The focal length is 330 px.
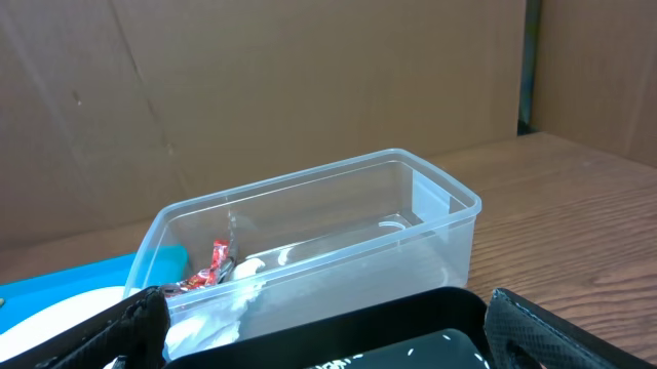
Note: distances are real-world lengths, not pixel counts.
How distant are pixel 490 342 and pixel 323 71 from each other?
52.5 centimetres

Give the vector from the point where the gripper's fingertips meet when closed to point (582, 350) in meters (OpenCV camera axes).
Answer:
(0.048, -0.004, -0.034)

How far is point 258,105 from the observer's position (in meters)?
0.564

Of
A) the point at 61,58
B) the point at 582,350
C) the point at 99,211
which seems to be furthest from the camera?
the point at 99,211

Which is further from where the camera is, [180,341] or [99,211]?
[99,211]

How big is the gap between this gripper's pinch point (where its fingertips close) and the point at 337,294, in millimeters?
201

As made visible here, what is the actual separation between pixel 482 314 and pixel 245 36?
48.9 cm

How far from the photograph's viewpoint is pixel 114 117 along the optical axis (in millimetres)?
533

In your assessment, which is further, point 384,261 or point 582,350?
point 384,261

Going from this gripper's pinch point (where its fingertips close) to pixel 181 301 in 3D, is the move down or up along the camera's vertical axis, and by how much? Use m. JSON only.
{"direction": "down", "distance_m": 0.054}

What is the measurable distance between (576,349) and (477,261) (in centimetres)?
33.4

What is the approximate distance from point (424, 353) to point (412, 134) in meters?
0.436

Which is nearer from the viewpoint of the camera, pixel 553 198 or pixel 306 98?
pixel 553 198

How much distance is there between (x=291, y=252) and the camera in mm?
443

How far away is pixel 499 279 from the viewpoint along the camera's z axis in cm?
33.9

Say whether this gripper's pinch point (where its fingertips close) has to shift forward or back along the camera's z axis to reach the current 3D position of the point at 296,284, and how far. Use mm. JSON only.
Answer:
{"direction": "forward", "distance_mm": 176}

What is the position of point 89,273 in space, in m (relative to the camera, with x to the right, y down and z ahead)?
(-0.331, 0.126, 0.463)

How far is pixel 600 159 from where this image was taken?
0.532 metres

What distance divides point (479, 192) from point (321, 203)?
245 mm

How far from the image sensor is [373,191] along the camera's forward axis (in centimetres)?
45.5

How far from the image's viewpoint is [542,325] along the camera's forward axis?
0.071 m

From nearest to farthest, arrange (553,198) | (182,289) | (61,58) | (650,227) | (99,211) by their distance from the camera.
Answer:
(182,289), (650,227), (553,198), (61,58), (99,211)

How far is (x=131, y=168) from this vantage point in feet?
1.872

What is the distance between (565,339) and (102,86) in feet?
2.041

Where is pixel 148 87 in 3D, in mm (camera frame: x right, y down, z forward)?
(-281, -152, 524)

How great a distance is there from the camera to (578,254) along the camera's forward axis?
351mm

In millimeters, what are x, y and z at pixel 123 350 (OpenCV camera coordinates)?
(-46, 38, 75)
